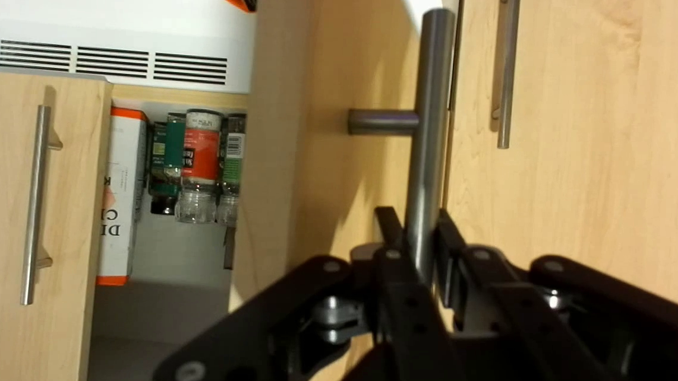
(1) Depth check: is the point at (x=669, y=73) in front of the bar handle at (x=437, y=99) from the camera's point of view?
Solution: no
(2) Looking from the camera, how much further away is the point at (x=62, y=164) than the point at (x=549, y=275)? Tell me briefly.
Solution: Relative to the point at (x=549, y=275), the point at (x=62, y=164) is further back by 36.2 centimeters.
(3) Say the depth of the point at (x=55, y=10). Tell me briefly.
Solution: The estimated depth of the point at (x=55, y=10) from the camera is 47.6 centimeters.
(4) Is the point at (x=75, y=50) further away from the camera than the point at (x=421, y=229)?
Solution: yes
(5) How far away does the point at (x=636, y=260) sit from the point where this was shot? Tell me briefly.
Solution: The depth of the point at (x=636, y=260) is 46.5 centimeters.
